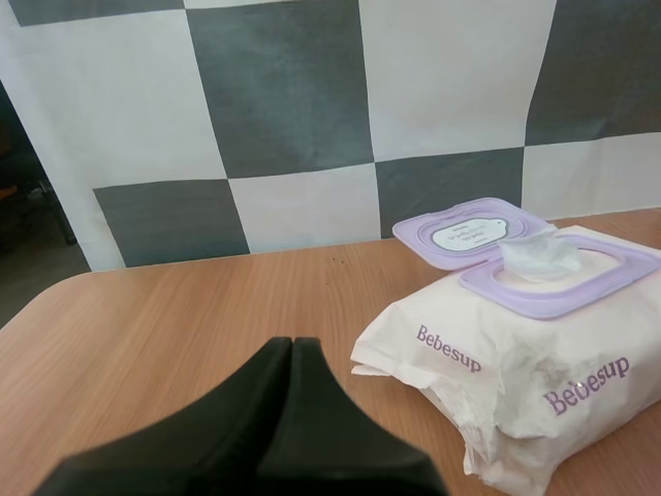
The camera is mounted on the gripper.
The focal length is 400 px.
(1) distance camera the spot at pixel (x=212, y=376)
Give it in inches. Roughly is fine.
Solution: 12 in.
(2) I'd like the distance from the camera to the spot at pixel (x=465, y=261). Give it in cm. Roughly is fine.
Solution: 27 cm.
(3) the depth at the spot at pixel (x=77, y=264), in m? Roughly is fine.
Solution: 2.06 m.
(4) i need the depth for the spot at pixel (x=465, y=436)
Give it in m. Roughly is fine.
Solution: 0.20 m.
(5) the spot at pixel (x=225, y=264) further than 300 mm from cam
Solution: Yes.
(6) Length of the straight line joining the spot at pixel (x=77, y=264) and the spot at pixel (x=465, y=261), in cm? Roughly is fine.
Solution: 229 cm.
